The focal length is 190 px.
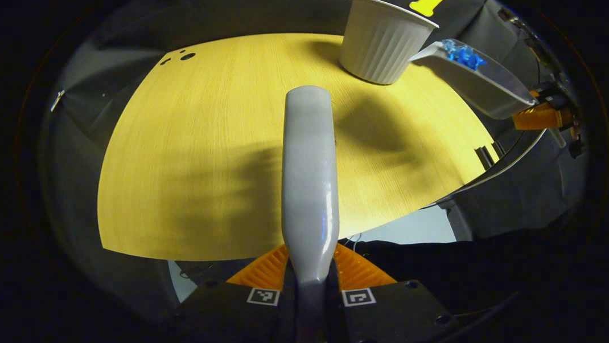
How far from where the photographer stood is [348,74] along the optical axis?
0.36m

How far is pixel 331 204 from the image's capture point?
0.342 ft

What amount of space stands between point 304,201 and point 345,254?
0.190 ft

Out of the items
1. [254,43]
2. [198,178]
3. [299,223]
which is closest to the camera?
[299,223]

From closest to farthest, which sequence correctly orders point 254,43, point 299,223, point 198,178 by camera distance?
point 299,223 < point 198,178 < point 254,43

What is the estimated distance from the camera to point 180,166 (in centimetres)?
23.2

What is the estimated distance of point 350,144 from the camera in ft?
0.93

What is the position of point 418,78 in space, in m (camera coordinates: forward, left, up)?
(0.416, -0.353, 0.323)

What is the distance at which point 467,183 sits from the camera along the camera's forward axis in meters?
0.28

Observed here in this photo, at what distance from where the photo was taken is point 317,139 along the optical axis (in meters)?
0.11

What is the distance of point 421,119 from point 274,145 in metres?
0.33

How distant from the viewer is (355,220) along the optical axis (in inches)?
9.14

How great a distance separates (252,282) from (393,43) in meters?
0.42

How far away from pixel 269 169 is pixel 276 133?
6.7 cm

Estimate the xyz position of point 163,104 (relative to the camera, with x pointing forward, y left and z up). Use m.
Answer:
(0.278, 0.305, 0.155)

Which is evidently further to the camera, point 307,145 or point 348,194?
point 348,194

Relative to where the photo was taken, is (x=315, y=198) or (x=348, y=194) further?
(x=348, y=194)

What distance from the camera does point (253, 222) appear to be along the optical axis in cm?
21.4

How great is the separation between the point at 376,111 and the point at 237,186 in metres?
0.29

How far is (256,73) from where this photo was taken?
1.087ft

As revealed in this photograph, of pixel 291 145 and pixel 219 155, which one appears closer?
pixel 291 145

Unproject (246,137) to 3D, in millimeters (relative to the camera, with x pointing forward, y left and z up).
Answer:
(263, 89, 57)

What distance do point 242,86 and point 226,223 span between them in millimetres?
285
